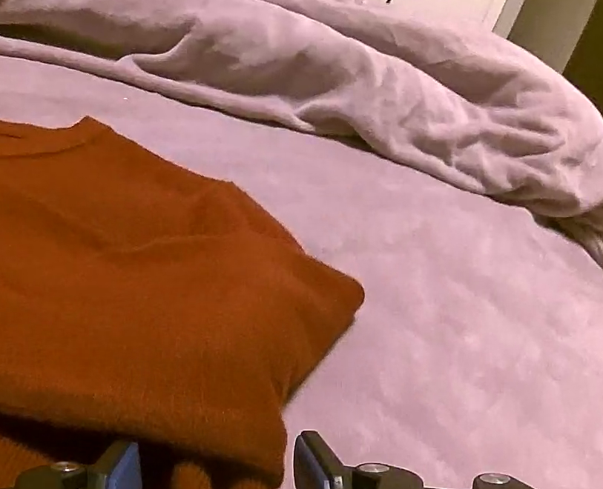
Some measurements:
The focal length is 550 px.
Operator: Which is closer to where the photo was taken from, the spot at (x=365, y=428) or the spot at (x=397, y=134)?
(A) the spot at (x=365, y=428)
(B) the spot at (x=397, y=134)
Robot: (A) the spot at (x=365, y=428)
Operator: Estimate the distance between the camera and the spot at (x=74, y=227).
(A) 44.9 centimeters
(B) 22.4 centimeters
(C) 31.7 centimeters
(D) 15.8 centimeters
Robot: (B) 22.4 centimeters
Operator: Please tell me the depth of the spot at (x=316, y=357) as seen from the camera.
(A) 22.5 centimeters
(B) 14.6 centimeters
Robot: (A) 22.5 centimeters
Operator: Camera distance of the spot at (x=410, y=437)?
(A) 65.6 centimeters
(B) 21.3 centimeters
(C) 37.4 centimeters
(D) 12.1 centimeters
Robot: (B) 21.3 centimeters
